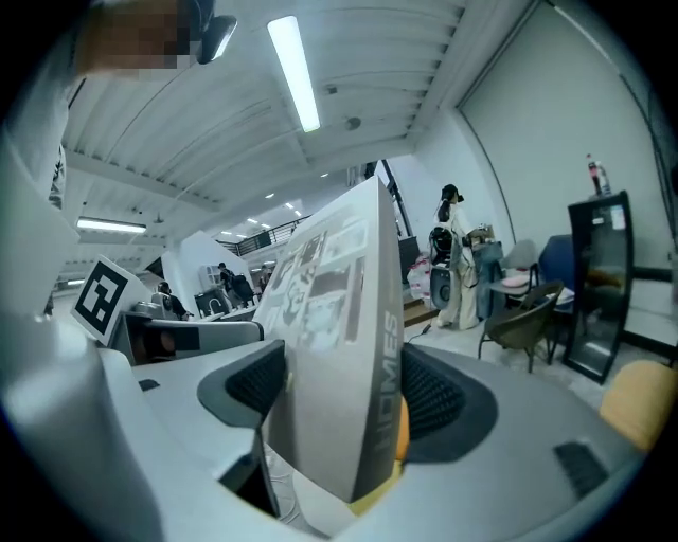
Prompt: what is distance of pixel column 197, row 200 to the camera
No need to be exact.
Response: About 202 cm from the camera.

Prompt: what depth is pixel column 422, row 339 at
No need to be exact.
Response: Its depth is about 152 cm.

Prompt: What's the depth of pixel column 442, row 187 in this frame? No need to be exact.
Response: About 205 cm from the camera.

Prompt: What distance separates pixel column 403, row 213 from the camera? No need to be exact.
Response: Estimated at 440 cm.

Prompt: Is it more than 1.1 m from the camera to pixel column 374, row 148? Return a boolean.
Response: True

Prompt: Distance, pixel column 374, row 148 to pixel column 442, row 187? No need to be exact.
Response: Straight line: 129 cm.

